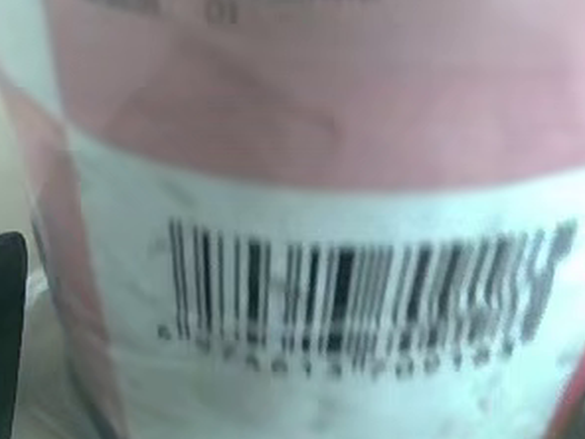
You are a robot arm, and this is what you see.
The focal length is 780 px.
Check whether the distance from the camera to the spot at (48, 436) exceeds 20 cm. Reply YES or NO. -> NO
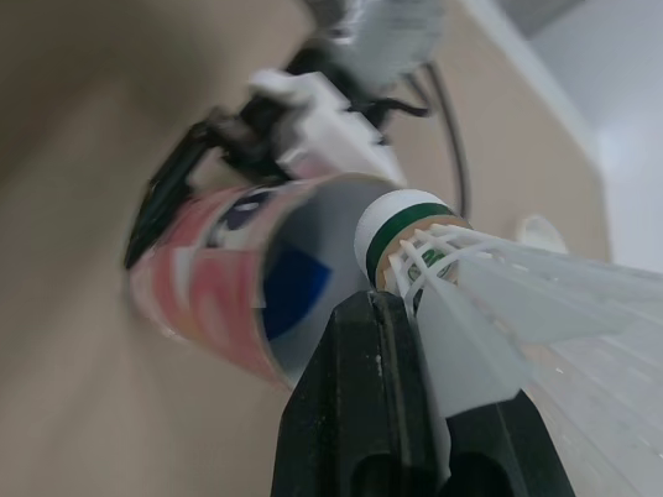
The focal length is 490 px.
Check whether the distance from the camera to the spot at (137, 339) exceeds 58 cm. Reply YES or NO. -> NO
